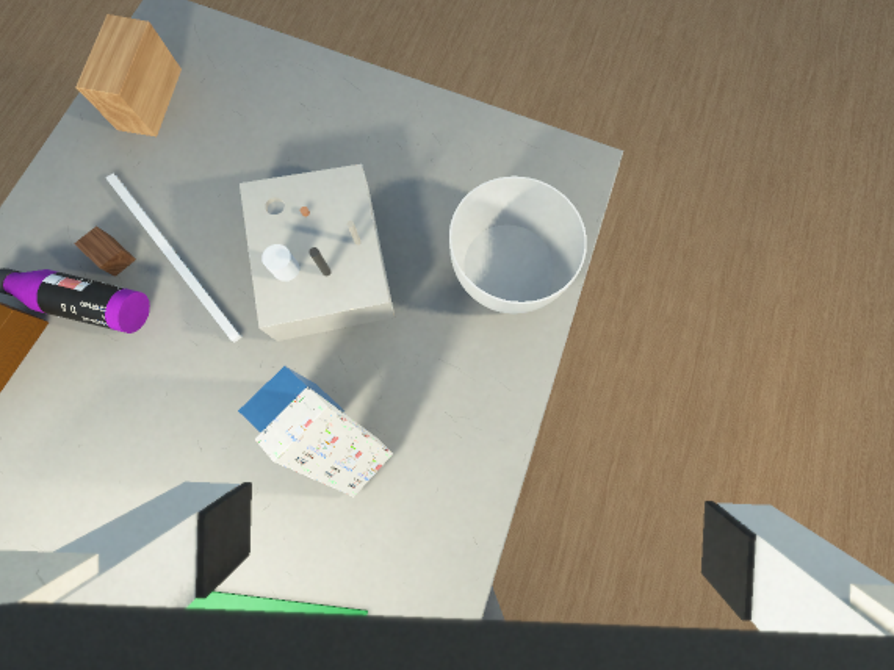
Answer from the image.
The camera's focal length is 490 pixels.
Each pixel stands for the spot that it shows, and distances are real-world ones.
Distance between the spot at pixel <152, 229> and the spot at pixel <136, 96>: 0.167 m
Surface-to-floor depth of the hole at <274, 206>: 0.008 m
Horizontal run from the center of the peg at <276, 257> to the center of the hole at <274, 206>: 0.082 m
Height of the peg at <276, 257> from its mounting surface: 0.034 m
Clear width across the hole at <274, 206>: 0.023 m
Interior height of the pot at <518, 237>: 0.086 m
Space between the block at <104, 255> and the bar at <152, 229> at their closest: 0.032 m
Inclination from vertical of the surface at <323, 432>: 22 degrees
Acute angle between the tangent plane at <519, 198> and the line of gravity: 9 degrees
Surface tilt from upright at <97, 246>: 90 degrees
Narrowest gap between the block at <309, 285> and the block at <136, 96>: 0.176 m
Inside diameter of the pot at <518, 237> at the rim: 0.157 m
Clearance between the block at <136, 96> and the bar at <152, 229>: 0.067 m
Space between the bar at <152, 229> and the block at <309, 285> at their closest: 0.040 m
